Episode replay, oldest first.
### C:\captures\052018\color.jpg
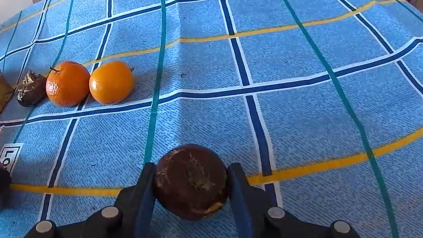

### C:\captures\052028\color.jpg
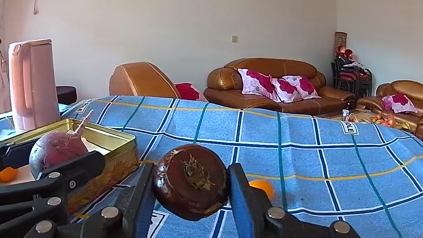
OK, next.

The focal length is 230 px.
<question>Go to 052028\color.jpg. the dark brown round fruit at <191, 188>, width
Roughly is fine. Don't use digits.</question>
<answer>four centimetres</answer>
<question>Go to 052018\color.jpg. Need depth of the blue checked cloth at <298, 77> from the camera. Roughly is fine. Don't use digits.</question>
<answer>seventeen centimetres</answer>
